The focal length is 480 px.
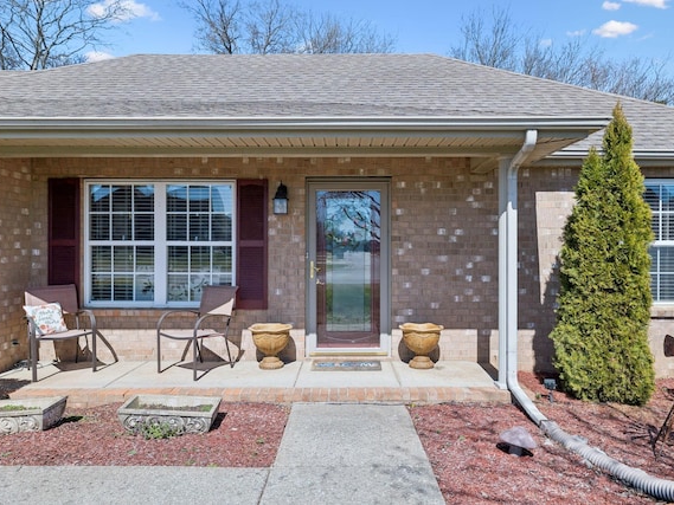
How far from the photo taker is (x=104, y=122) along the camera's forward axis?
13.5 feet

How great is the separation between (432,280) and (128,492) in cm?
384

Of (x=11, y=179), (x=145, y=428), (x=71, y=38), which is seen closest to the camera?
(x=145, y=428)

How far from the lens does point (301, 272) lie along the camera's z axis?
5.72 meters

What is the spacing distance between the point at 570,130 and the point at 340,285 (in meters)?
2.97

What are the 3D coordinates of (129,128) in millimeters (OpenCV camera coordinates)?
(-1781, -1069, 4180)

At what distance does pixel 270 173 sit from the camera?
5.71 m

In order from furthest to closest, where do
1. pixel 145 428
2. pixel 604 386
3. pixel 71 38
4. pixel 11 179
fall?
1. pixel 71 38
2. pixel 11 179
3. pixel 604 386
4. pixel 145 428

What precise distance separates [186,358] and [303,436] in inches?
99.0

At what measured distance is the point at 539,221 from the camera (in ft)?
18.5

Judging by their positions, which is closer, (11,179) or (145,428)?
(145,428)

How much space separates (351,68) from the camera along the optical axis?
7100mm

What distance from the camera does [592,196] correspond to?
462cm

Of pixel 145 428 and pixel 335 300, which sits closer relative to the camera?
pixel 145 428

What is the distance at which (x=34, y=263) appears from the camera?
578 cm

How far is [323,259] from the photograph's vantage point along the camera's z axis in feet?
19.1

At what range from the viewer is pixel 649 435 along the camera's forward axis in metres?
3.84

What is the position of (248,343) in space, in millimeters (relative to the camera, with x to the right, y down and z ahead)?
(-1050, 1078, 5735)

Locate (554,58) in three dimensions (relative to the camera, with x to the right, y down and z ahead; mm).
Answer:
(8762, -7808, 19357)

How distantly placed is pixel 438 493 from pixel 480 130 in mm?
2865

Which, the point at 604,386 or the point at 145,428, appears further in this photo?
the point at 604,386

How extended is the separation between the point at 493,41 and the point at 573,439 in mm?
19640

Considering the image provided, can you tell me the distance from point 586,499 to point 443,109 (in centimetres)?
351
